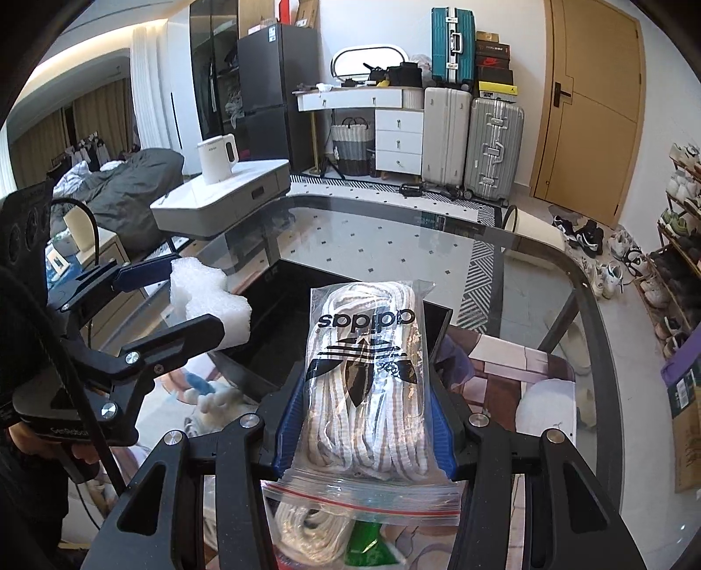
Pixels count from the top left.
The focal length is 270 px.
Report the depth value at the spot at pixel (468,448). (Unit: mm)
67 millimeters

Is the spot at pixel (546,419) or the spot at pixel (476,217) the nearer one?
the spot at pixel (546,419)

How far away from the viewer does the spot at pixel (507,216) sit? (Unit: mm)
1145 millimeters

